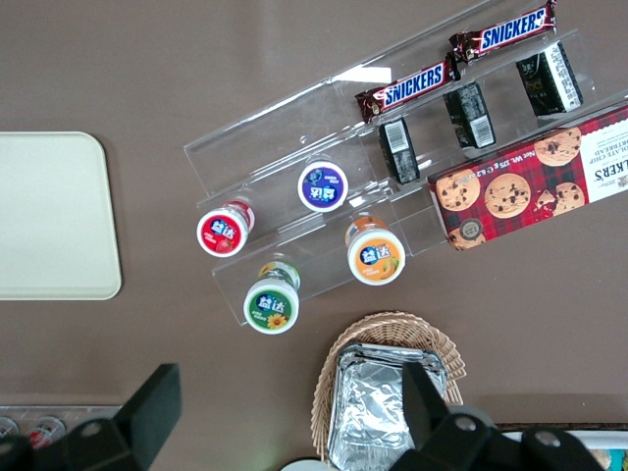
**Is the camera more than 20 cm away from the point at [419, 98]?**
yes

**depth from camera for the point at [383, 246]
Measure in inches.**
approx. 14.6 in

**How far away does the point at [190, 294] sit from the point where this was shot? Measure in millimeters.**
approx. 613 mm

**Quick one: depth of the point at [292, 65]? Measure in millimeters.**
approx. 543 mm

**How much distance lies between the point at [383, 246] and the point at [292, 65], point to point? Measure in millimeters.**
approx. 317 mm

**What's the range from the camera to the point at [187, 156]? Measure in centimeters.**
approx. 56.7 cm

